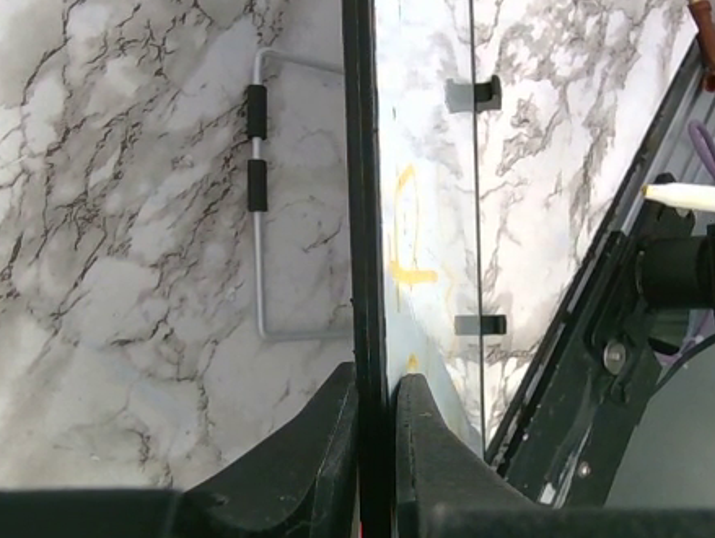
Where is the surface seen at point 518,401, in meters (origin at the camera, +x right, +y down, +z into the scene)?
(0.119, 0.098, 0.461)

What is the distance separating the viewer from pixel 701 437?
0.614 meters

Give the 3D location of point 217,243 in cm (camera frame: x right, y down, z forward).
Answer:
(-7.0, -1.2, 32.9)

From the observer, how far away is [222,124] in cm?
33.4

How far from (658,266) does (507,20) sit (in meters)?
0.234

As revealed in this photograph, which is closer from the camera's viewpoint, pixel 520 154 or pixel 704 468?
pixel 520 154

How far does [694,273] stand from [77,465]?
0.453 m

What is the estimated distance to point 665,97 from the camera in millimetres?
595

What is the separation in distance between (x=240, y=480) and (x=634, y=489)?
55.4cm

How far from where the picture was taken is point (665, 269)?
51.4 cm

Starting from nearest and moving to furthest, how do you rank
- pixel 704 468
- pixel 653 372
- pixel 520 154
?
pixel 520 154, pixel 653 372, pixel 704 468

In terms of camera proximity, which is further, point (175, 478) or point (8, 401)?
point (175, 478)

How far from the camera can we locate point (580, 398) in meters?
0.501

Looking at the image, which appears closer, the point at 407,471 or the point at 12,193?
the point at 407,471

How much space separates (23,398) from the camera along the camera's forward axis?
276mm

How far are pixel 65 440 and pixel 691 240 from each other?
473 millimetres

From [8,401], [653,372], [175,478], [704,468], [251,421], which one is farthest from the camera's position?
[704,468]

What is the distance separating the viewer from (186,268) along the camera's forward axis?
1.047ft

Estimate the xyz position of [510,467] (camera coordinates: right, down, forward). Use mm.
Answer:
(112, 145, 452)

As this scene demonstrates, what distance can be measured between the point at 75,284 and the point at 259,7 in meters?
0.172

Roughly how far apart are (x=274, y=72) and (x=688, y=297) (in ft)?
1.221

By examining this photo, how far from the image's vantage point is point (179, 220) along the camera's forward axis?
318mm

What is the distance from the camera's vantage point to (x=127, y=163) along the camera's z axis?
305 millimetres
